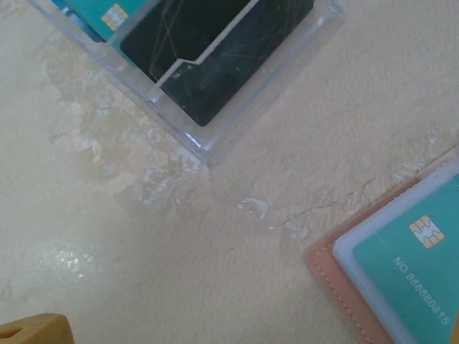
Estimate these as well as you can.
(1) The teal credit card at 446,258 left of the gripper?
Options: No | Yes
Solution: No
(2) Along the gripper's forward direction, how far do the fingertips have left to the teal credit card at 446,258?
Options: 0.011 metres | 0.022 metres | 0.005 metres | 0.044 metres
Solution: 0.044 metres
